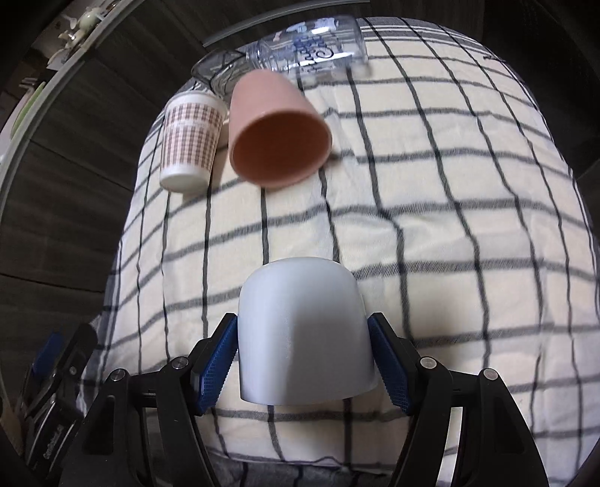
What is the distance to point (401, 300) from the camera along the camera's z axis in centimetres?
14.2

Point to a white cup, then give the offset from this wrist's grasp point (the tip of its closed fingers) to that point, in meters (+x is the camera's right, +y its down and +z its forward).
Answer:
[305,330], offset (-0.001, -0.009, -0.043)

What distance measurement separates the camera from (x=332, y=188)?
171mm

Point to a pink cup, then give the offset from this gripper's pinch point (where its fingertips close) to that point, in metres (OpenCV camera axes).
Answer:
(278, 131), offset (-0.021, -0.136, 0.032)

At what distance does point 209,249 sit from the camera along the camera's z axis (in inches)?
7.69

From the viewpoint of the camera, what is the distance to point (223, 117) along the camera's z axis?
20.1 cm

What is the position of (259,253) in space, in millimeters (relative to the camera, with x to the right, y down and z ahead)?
(-35, -4, 180)

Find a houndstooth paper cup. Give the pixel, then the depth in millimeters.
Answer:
(191,144), 171 millimeters

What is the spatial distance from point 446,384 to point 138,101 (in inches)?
46.90

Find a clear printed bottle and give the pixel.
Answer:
(311,47)

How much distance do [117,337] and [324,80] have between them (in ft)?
1.269

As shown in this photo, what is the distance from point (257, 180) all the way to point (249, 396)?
146 millimetres

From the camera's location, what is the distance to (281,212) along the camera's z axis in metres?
0.181

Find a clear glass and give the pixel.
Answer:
(219, 71)

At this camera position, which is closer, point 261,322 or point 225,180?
point 261,322

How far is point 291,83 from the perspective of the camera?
0.497 ft

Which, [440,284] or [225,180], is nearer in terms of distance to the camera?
[440,284]

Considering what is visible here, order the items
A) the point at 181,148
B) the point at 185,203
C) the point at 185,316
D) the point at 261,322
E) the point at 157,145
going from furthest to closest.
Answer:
1. the point at 157,145
2. the point at 185,203
3. the point at 185,316
4. the point at 181,148
5. the point at 261,322

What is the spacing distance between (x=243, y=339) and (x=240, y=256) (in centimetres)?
9.9

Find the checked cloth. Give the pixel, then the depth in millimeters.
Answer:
(431,225), 145 millimeters

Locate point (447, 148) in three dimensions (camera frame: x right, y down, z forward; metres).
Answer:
(0.120, -0.091, 0.150)

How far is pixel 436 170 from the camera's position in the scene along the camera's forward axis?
150mm

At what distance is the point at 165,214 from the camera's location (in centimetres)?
22.4
